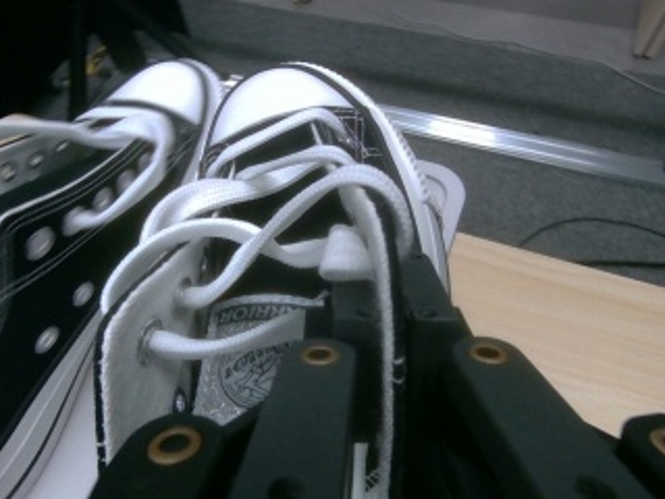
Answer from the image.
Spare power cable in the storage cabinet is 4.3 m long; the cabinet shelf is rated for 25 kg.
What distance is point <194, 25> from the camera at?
About 1.64 meters.
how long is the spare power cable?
4.3 m
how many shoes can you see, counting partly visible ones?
There are two shoes in view.
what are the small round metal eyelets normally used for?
They let a lace pass through without tearing the fabric.
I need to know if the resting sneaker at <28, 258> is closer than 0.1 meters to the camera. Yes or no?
No.
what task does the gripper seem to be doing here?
lacing a sneaker
